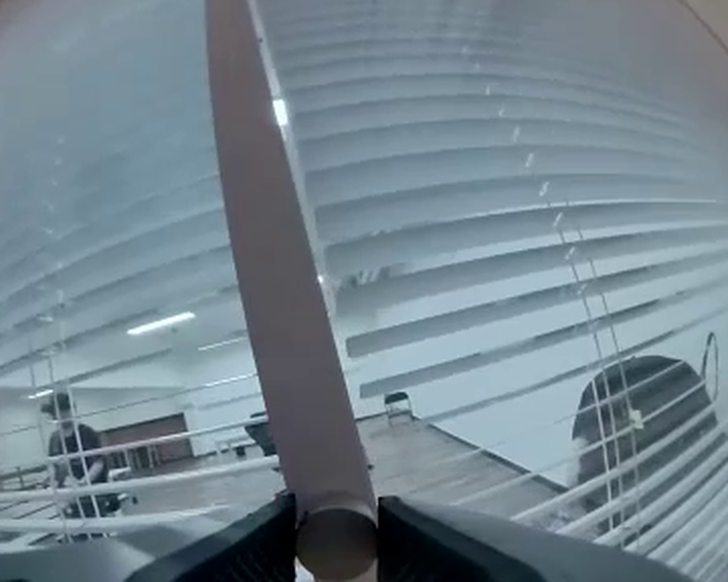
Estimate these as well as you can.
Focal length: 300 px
Which is further off, the spot at (338,397) or the spot at (263,178)?

the spot at (263,178)

Need the closer of the pale round tilt wand at (288,312) and the spot at (399,514) to the camera.

the spot at (399,514)

Is the spot at (284,403) more than 220 millimetres from where the picture was taken?

no

Tell me which of the spot at (257,116) and the spot at (302,528) is more distant from the lens.

the spot at (257,116)

camera to the spot at (308,445) distance pls
No need to be exact. Don't use digits.

one hundred three millimetres

Calculate the distance from the pale round tilt wand at (288,312) to the spot at (302,528). No need to be exact. Don't use digits.

eighty millimetres

